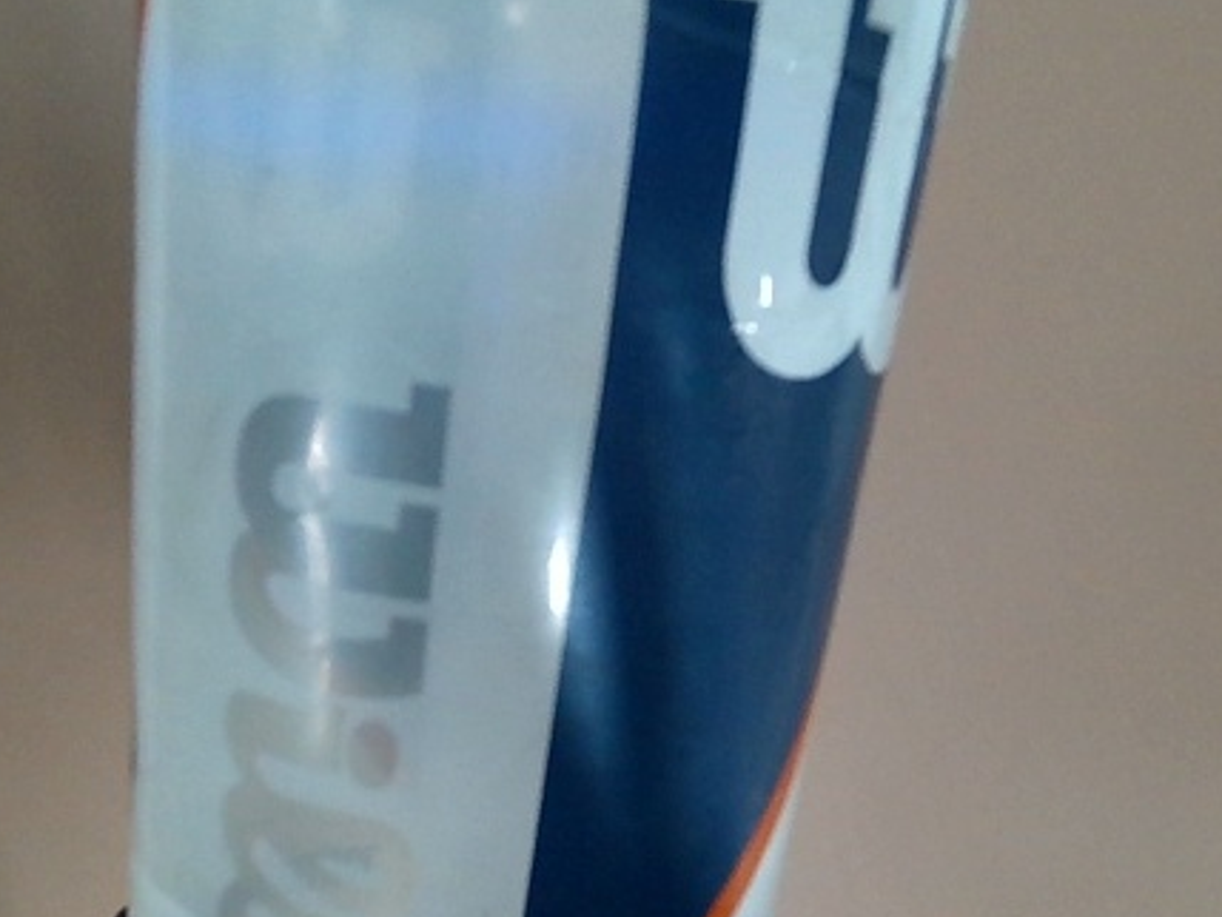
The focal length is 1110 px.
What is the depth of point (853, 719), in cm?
26.8
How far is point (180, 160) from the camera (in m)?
0.092
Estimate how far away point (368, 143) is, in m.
0.084
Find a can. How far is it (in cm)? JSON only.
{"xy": [536, 149], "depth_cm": 8.3}
